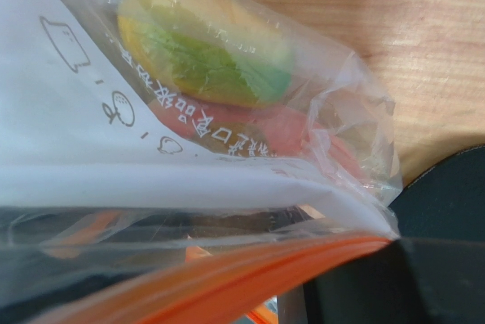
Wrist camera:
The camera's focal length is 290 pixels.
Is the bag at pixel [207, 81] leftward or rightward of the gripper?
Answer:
left
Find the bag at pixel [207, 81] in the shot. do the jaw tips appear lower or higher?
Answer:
lower
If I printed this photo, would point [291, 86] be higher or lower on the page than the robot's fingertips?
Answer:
higher
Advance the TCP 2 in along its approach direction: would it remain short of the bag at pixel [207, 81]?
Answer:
yes
